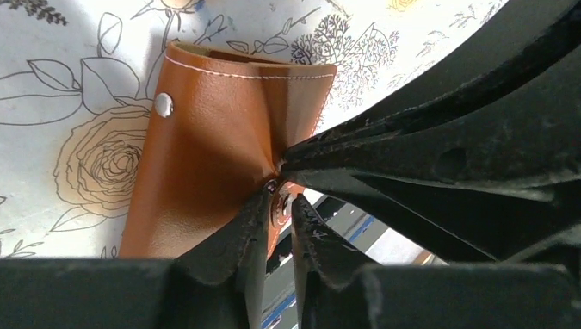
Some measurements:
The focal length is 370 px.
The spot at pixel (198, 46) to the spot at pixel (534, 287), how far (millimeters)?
98 mm.
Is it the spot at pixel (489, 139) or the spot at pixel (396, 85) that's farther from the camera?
The spot at pixel (396, 85).
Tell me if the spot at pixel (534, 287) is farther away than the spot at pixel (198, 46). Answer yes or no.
No.
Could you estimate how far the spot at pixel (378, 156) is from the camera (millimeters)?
103 mm.
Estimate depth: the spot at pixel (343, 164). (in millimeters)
114 mm.
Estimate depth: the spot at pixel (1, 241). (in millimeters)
98 mm.
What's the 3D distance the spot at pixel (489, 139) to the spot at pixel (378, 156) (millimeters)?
33 mm.
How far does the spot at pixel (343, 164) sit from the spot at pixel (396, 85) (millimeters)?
122 mm.
